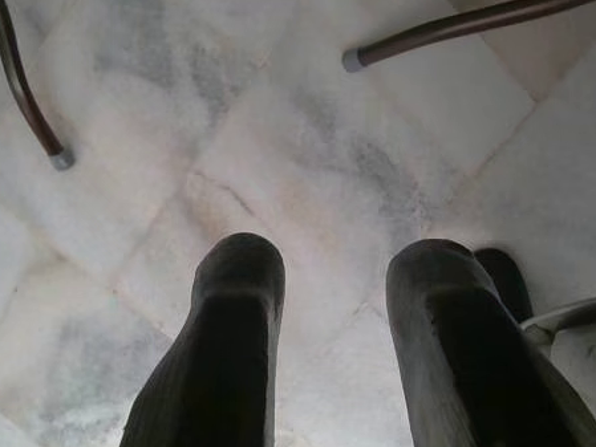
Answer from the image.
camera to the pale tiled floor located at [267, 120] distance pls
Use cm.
64.1 cm
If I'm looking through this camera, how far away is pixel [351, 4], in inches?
24.4 in
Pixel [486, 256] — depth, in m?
0.588 m
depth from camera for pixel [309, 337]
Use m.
0.637 m
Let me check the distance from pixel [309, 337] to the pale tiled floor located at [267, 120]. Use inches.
10.3 in
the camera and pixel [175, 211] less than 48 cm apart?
no
